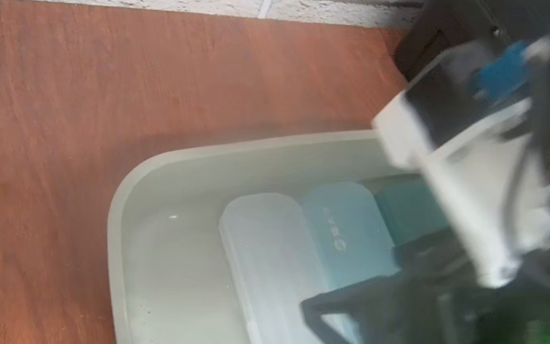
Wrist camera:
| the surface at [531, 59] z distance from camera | 17.5 centimetres |
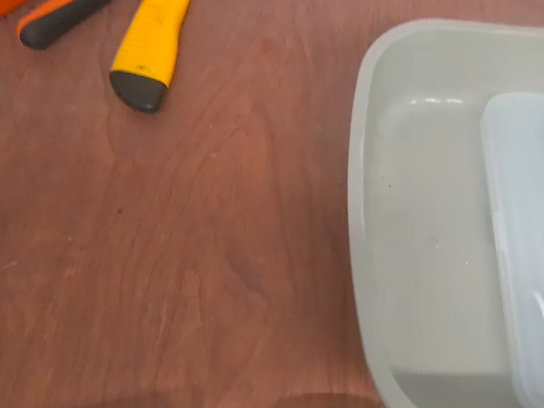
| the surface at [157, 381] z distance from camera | 31.4 centimetres |
